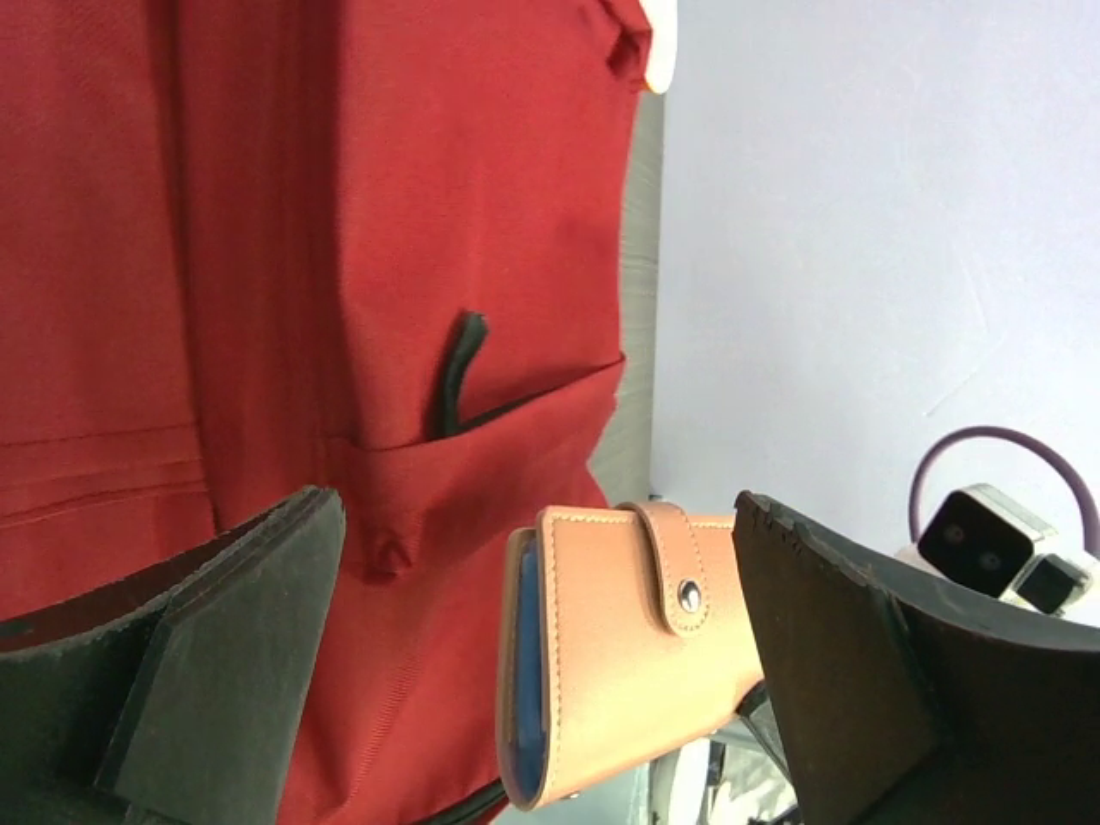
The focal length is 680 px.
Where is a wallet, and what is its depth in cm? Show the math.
Location: (619, 652)
Edges: (619, 507), (632, 766)
Apparent size = √((632 − 619)² + (766 − 507)²) = 259 px
Actual size ≈ 7.5 cm
Distance from the camera = focal length × actual size / apparent size = 680 × 7.5 / 259 = 19.7 cm
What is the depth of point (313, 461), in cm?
18.2
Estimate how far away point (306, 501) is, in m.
0.129
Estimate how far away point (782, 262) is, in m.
0.775
